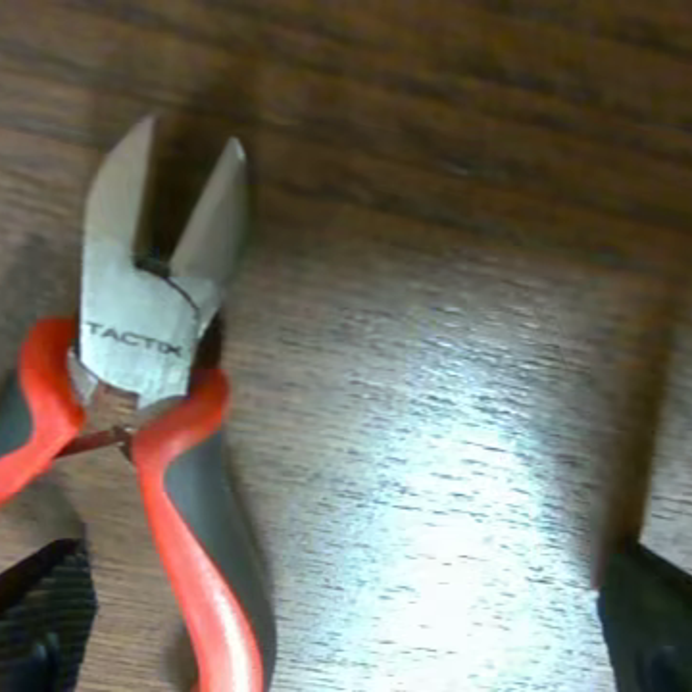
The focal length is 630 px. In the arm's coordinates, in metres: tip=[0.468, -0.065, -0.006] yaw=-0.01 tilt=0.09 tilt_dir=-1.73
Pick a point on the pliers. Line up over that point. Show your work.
Pliers: pixel (148, 300)
Spot straight below the gripper: (337, 558)
Gap right in the picture ≈ -0.019 m
Gap up in the picture ≈ 0.049 m
Picture right, in the arm's axes = (cos(yaw), sin(yaw)) = (cos(-0.01), sin(-0.01)) = (1.000, -0.010)
Picture up, in the arm's axes = (-sin(yaw), cos(yaw)) = (0.010, 1.000)
Move = gap right × picture right + gap up × picture up = -0.019 × (1.000, -0.010) + 0.049 × (0.010, 1.000) = (-0.019, 0.049) m
Target = tip + move = (0.468, -0.065) + (-0.019, 0.049) = (0.449, -0.016) m
Length of the move = √((-0.019)² + 0.049²) = 0.053 m
Lined up before moving (within 0.02 m)? 0.053 ≥ 0.02, so no
